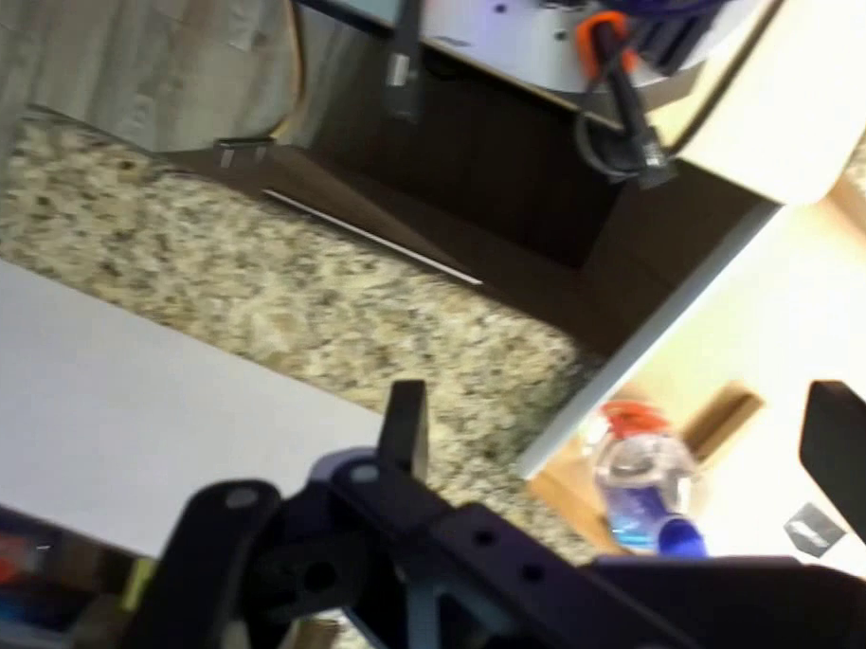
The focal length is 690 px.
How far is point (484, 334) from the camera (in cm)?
54.9
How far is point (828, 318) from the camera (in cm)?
55.9
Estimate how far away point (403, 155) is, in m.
1.288
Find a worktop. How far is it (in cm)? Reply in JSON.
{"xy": [258, 274], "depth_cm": 53.9}
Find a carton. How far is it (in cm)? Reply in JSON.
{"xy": [723, 424], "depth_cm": 57.7}
